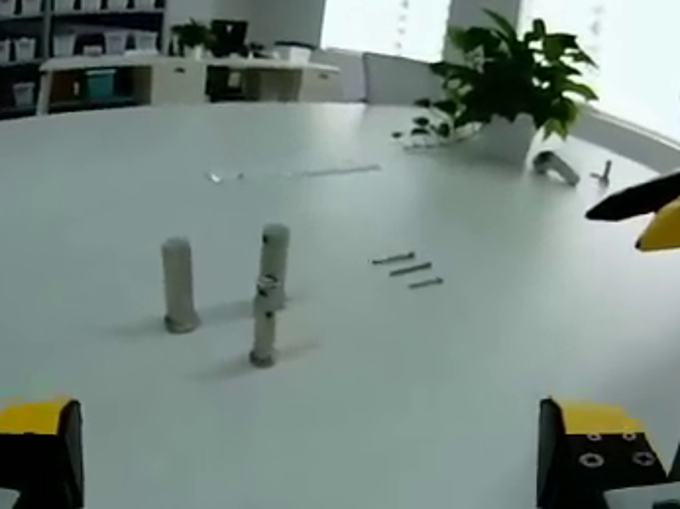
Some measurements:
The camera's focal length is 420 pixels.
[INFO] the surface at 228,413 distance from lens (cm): 22.4
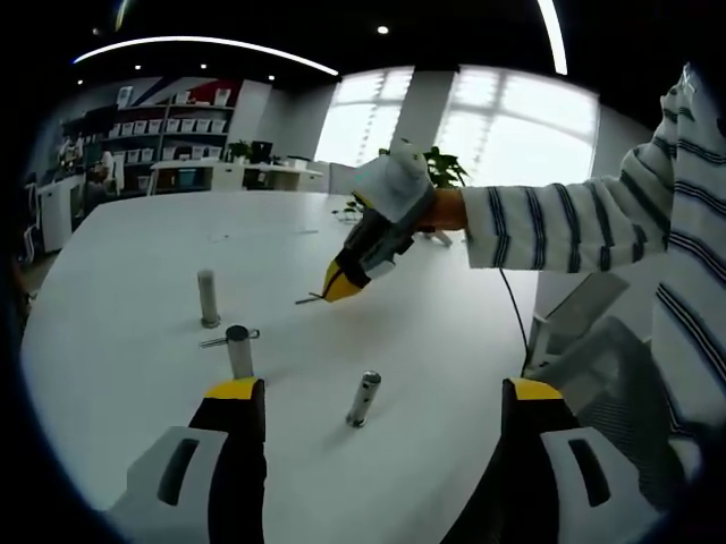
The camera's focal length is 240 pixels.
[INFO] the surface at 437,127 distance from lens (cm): 236.3
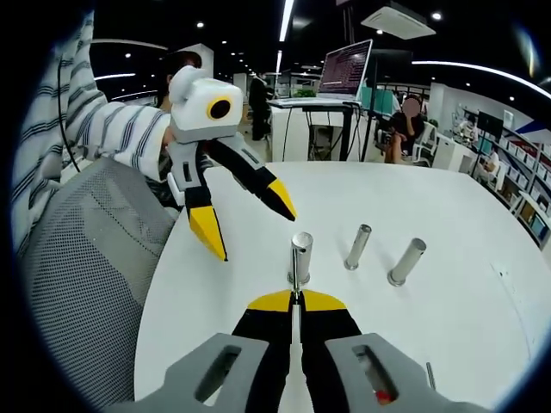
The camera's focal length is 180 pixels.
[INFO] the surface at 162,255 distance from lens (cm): 21.4
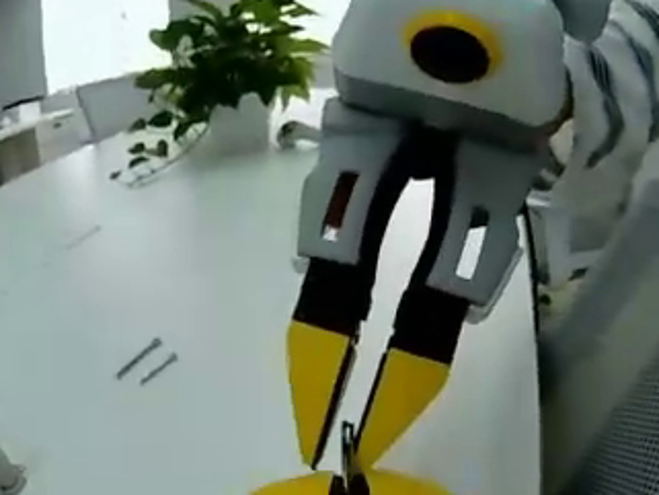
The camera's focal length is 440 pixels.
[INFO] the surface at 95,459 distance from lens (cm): 23.0
